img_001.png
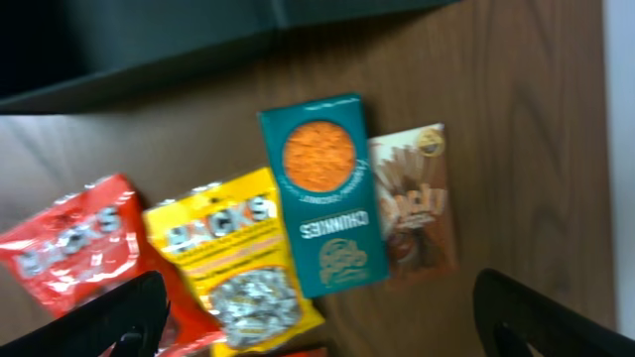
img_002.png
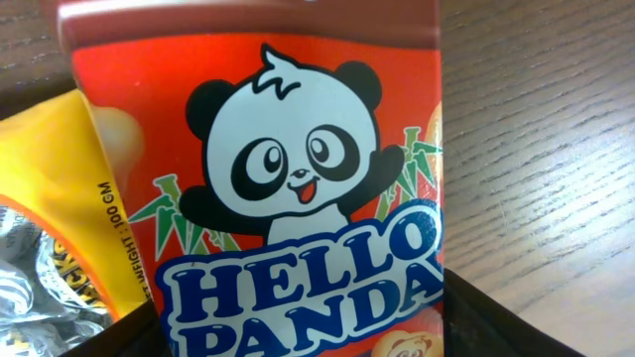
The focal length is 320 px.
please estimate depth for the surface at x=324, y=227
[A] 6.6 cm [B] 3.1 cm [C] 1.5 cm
A
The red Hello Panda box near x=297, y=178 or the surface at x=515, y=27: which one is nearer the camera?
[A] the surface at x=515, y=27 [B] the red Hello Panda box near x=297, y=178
B
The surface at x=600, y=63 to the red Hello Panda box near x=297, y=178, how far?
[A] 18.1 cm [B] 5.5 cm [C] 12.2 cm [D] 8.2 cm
C
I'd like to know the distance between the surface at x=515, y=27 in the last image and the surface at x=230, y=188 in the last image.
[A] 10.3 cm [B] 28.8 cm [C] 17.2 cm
A
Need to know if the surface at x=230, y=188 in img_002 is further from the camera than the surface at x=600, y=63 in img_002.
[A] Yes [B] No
B
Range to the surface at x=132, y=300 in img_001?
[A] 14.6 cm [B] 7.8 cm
B
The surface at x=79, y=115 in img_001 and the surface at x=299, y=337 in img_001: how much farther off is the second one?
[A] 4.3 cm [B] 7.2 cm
B
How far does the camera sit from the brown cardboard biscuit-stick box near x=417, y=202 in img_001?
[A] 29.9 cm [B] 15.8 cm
A
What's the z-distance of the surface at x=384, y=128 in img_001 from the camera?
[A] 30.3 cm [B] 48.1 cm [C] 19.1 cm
A
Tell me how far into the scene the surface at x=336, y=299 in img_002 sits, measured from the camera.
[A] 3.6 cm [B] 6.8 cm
B
